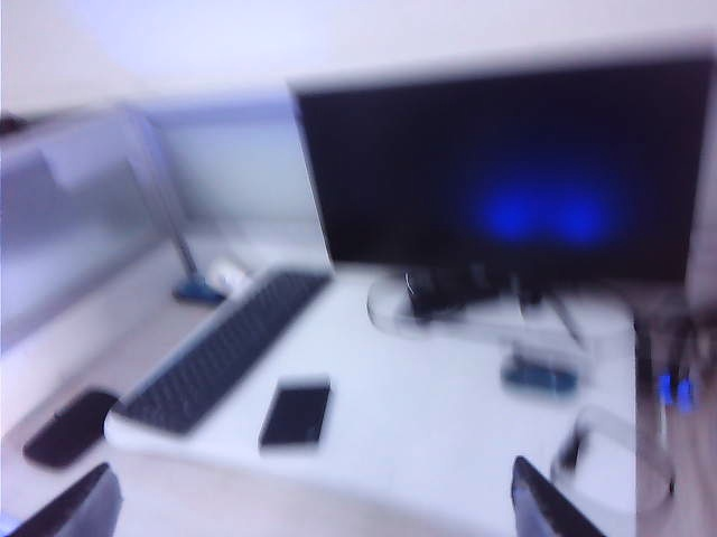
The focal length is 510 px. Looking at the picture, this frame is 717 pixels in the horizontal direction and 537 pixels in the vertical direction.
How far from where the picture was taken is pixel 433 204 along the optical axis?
0.761 m

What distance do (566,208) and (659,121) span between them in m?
0.147

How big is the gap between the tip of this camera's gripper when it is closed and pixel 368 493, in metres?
0.549

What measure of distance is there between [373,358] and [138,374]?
0.471m

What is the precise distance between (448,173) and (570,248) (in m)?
0.197

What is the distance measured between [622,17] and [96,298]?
1.008 metres

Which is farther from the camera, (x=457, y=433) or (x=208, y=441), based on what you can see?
(x=208, y=441)

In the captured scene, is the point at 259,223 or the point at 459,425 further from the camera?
the point at 259,223

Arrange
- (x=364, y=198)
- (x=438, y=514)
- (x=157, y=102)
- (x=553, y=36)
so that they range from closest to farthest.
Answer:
(x=438, y=514) < (x=553, y=36) < (x=364, y=198) < (x=157, y=102)

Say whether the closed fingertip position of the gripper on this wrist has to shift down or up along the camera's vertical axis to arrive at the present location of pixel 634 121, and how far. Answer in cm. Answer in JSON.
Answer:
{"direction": "up", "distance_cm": 20.4}

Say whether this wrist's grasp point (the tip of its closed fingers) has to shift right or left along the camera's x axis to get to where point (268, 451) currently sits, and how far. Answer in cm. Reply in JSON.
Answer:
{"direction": "left", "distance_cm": 11.9}

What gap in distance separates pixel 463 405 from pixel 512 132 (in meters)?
0.365

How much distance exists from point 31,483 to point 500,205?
2.656 ft

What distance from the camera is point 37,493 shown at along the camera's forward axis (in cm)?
75.1

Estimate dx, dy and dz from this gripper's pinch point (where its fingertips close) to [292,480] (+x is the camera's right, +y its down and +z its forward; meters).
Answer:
(-0.082, 0.234, 0.552)

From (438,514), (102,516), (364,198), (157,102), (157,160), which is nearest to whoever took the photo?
(102,516)

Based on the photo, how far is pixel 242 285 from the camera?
3.610 ft

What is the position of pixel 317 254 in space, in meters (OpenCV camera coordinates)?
(-0.098, -0.025, 1.048)

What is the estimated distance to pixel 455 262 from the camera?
0.799 meters

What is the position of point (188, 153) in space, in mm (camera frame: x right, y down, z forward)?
(-370, -238, 1074)

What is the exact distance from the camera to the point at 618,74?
1.866 feet

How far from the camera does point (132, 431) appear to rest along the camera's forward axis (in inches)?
29.45

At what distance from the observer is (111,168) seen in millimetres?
1028

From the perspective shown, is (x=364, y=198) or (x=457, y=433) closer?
(x=457, y=433)

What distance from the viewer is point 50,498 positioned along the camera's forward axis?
29.08 inches

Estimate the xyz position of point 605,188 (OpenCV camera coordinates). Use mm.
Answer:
(300, -98, 639)

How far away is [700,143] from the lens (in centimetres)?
56.8
